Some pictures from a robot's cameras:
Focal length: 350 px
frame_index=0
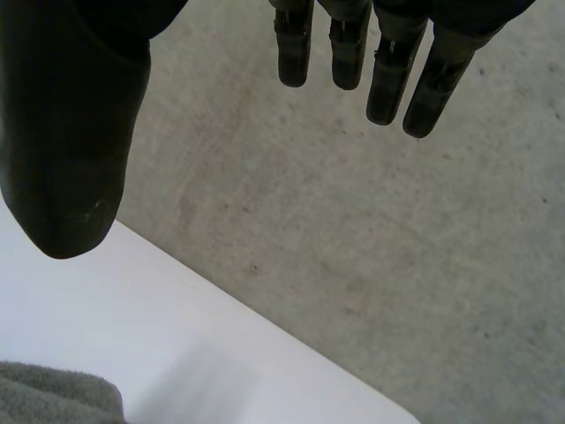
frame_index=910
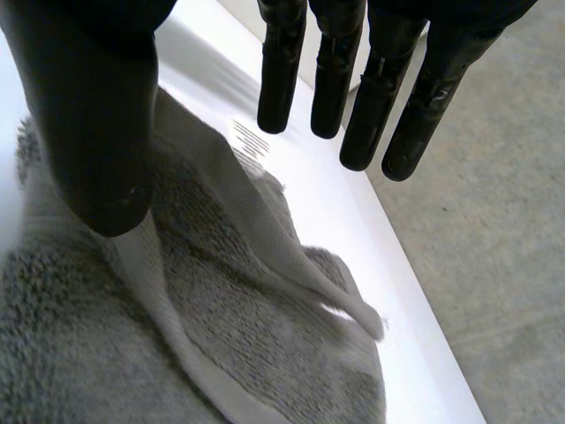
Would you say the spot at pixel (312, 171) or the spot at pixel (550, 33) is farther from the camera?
the spot at pixel (550, 33)
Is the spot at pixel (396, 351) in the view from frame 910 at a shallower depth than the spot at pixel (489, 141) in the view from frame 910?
yes
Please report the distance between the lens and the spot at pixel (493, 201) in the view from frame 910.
Maybe 58.2 centimeters.
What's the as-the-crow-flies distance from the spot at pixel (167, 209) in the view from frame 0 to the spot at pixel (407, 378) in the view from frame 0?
The distance is about 58.0 centimeters.
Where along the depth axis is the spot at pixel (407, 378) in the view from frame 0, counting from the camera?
66.9 centimeters or so.
